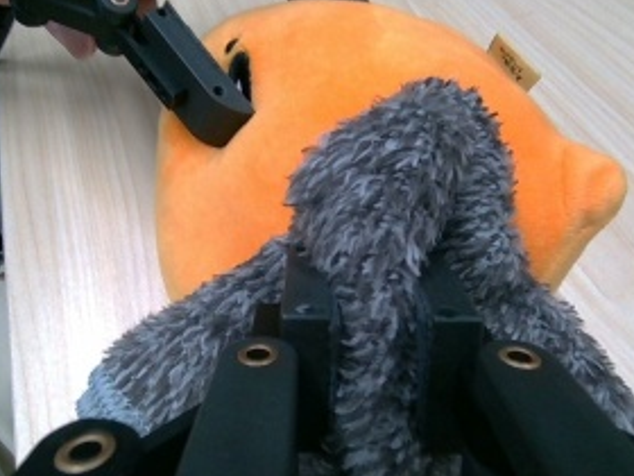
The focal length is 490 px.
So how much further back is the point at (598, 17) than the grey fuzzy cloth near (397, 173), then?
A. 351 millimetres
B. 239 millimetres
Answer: B. 239 millimetres
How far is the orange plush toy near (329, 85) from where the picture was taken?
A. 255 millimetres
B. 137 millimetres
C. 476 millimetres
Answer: B. 137 millimetres
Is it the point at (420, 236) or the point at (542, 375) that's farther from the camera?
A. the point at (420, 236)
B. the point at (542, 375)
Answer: A. the point at (420, 236)
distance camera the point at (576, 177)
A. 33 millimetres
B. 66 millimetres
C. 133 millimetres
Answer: C. 133 millimetres
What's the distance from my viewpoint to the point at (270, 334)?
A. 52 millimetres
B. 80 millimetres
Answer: B. 80 millimetres
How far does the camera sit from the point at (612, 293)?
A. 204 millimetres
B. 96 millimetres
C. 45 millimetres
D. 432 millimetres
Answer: A. 204 millimetres
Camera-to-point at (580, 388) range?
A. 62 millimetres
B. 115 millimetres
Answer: A. 62 millimetres
